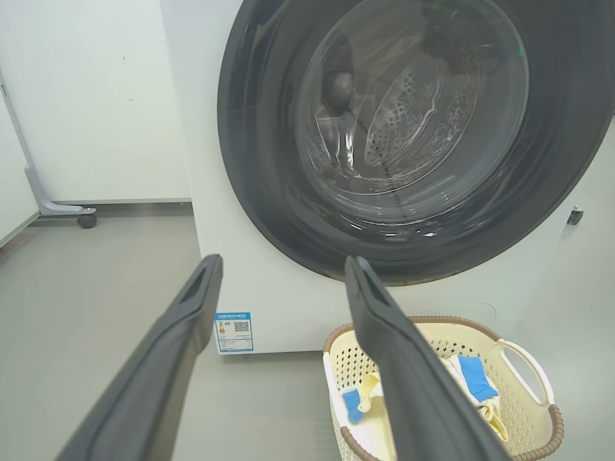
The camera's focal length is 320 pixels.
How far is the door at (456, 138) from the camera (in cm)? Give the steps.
Physical size ≈ 47.5 cm
Opposite edges: (219, 138), (603, 138)
Apparent size = 603 − 219 = 384 px
Depth = focal length × physical size ÷ apparent size = 320 × 47.5 ÷ 384 = 39.6 cm
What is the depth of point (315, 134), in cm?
45.0
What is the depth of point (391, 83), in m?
0.432
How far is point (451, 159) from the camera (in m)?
0.485
